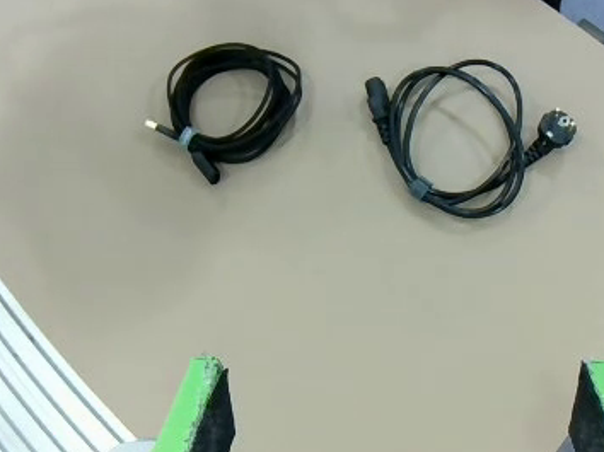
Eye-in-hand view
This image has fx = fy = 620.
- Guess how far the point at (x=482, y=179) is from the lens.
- 0.549 metres.
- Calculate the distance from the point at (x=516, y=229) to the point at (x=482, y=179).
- 0.056 metres.
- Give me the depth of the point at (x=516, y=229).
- 0.531 metres.
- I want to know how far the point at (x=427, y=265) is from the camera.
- 0.526 metres.
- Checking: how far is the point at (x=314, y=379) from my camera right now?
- 0.500 metres.
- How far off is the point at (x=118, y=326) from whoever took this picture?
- 0.524 metres.
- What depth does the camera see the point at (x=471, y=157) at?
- 0.557 metres.
